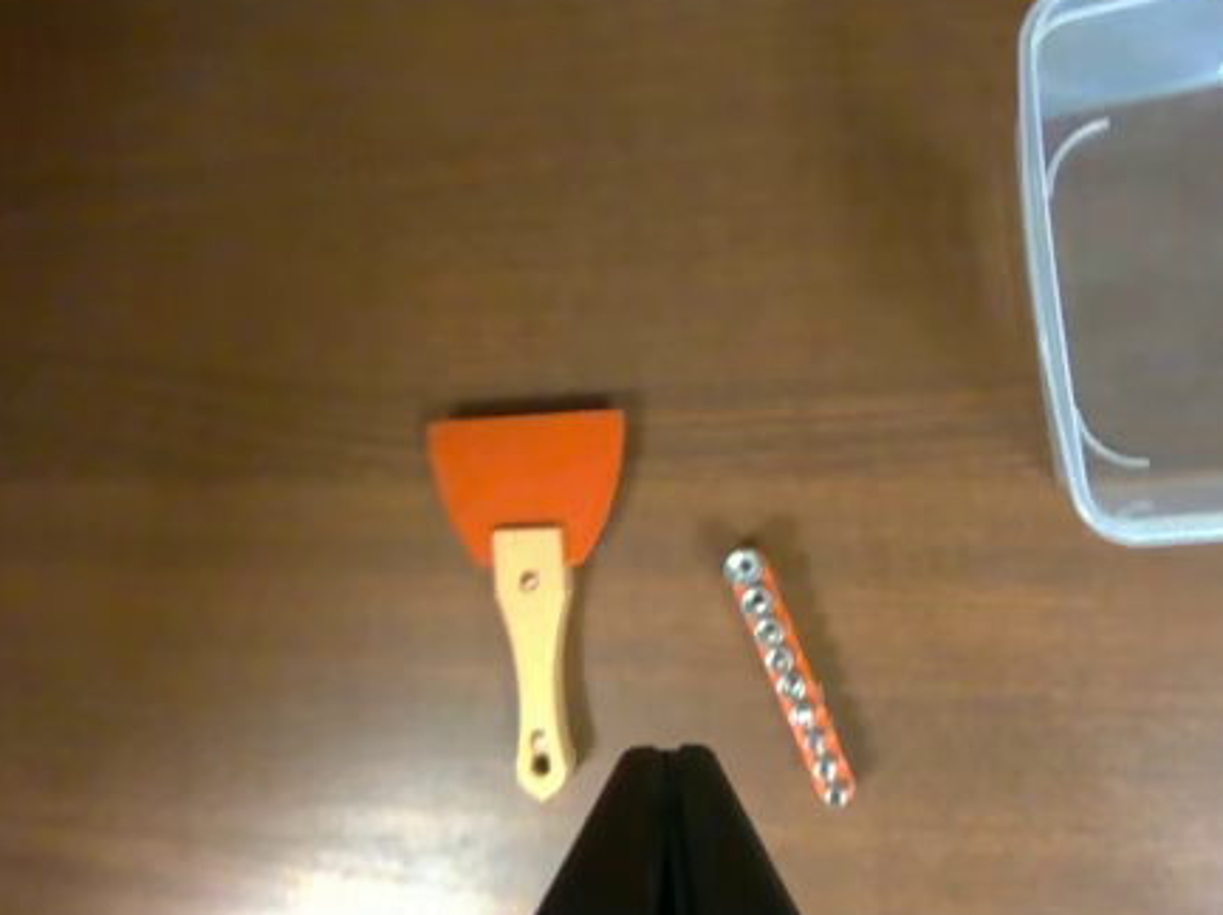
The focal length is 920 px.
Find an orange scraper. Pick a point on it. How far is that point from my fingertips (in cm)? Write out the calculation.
Where the fingertips would meet: at (669, 793), depth ≈ 9.5 cm
Orange scraper: at (526, 467), depth ≈ 43.4 cm
Forward = object depth − fingertip depth = 43.4 − 9.5 = 33.9 cm
Right of the fingertips ≈ -7.1 cm
Down from the fingertips ≈ -3.4 cm
Total distance = √(forward² + right² + down²) = √(33.9² + (-7.1)² + (-3.4)²) = 34.8 cm
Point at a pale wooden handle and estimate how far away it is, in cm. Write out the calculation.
Location: (535, 583)
Opposite edges: (529, 530), (545, 798)
Apparent span = √((545 − 529)² + (798 − 530)²) = 268 px
Real span ≈ 12.7 cm
Depth = focal length × real span / apparent span = 920 × 12.7 / 268 = 43.6 cm
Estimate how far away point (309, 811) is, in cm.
48.3
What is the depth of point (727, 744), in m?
0.430
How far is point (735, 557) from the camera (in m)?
0.407
